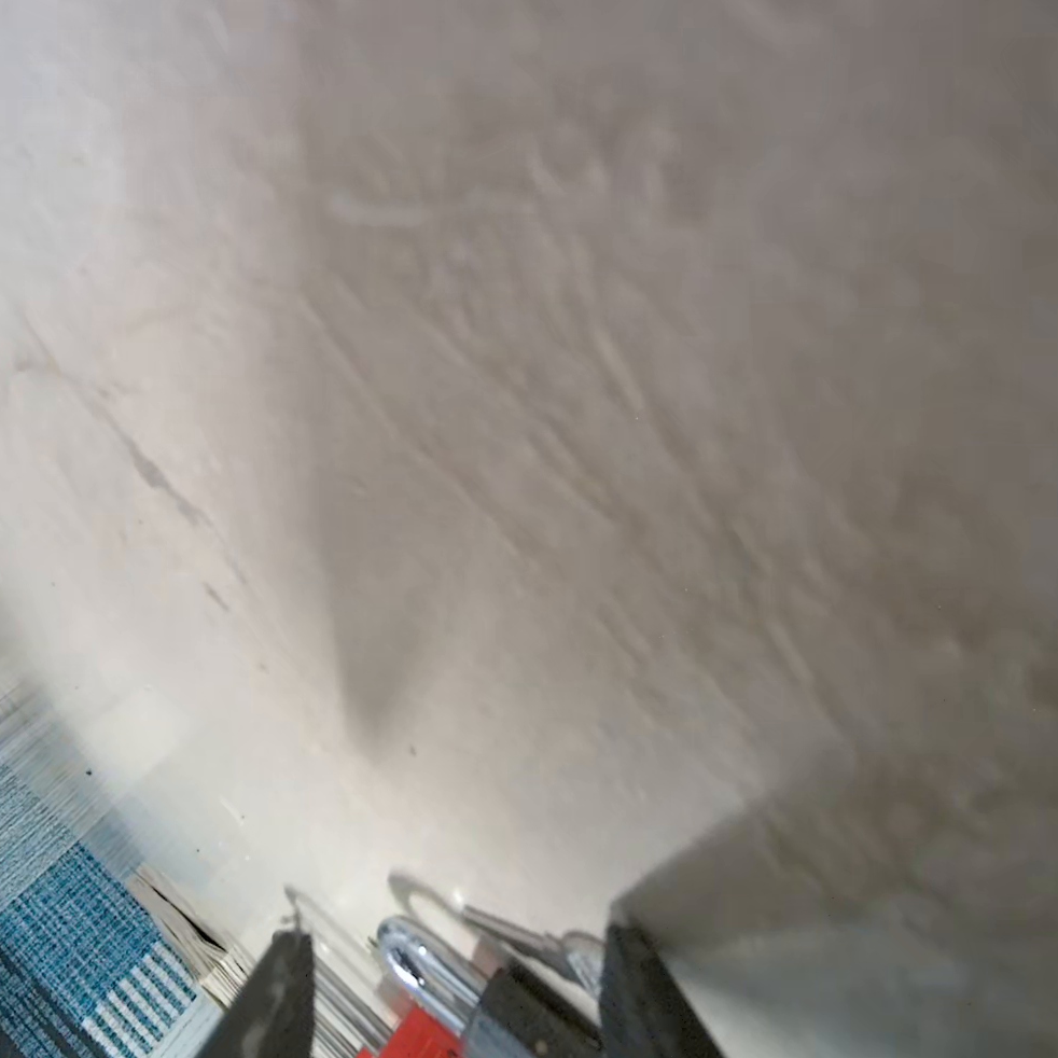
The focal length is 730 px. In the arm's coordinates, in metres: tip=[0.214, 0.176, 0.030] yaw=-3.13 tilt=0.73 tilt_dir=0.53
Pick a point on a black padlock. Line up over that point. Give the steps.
Black padlock: at (528, 1031)
Going straight down, the gripper lands at: (525, 871)
Offset right in the image: about 0.009 m
Offset up in the image: about -0.034 m
Image right, in the arm's axes = (cos(yaw), sin(yaw)) = (cos(-3.13), sin(-3.13)) = (-1.000, -0.012)
Image up, in the arm's axes = (-sin(yaw), cos(yaw)) = (0.012, -1.000)
Move = offset right * image right + offset up * image up = 0.009 * (-1.000, -0.012) + (-0.034) * (0.012, -1.000) = (-0.009, 0.034) m
New position = tip + move = (0.214, 0.176) + (-0.009, 0.034) = (0.205, 0.210) m
Length of the move = sqrt((-0.009)^2 + 0.034^2) = 0.035 m
Lined up before the move (within 0.02 m)? 0.035 >= 0.02, so no
